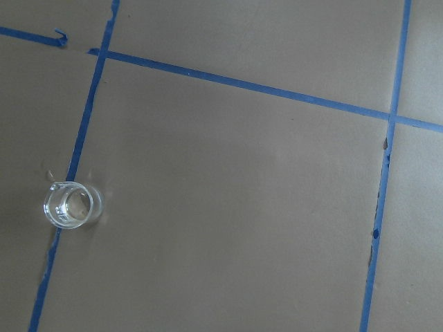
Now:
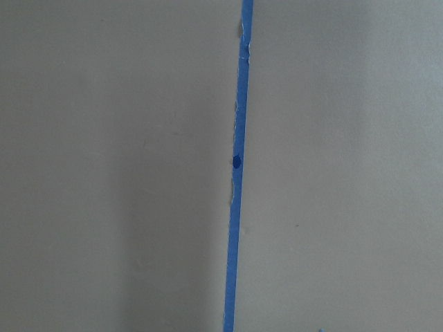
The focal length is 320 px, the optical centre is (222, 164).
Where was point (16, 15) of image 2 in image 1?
[228, 102]
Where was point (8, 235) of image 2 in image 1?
[186, 274]
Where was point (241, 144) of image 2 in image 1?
[380, 222]
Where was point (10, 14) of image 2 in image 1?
[222, 100]
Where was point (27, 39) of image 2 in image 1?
[233, 121]
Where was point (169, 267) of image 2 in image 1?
[319, 311]
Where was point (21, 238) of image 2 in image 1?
[198, 278]
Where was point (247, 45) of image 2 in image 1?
[389, 155]
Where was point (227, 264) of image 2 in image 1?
[362, 312]
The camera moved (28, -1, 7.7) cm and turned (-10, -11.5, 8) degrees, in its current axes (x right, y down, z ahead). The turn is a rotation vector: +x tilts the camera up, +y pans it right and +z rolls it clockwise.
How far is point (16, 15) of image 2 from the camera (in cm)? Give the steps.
In image 1: (228, 102)
Lens distortion: small
Without the rotation = (228, 102) rotated by (10, 11.5, -8) degrees = (282, 34)
Shift in x = 282 - 16 = 266 px
Pixels from centre = 282 - 222 = 60 px
Depth = (focal length * move right - pixels from centre * move ahead) / shift = (320 * 28 - 60 * 7.7) / 266 = (8960 - 462) / 266 = 8498 / 266 = 31.9 cm
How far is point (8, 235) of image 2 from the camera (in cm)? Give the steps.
In image 1: (186, 274)
Lens distortion: small
Without the rotation = (186, 274) rotated by (10, 11.5, -8) degrees = (262, 214)
Shift in x = 262 - 8 = 254 px
Pixels from centre = 262 - 222 = 40 px
Depth = (focal length * move right - pixels from centre * move ahead) / shift = (320 * 28 - 40 * 7.7) / 254 = (8960 - 308) / 254 = 8652 / 254 = 34.1 cm
